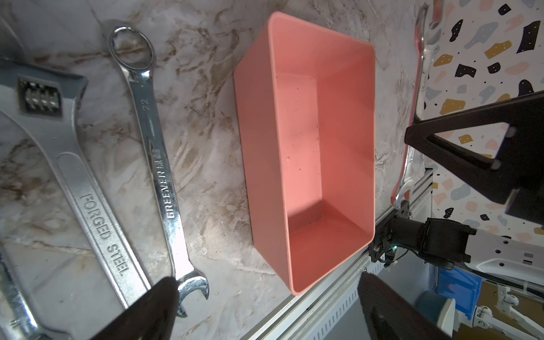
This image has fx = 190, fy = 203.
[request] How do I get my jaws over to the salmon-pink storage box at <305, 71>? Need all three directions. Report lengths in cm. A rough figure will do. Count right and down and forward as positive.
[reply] [5, -9, 22]
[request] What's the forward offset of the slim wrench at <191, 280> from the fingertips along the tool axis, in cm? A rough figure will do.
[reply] 7
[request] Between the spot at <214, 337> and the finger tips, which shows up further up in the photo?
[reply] The finger tips
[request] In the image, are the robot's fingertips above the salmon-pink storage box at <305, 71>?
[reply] No
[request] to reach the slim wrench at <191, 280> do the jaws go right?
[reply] No
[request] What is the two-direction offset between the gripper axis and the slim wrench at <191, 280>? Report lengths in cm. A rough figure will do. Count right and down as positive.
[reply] [-8, 10]
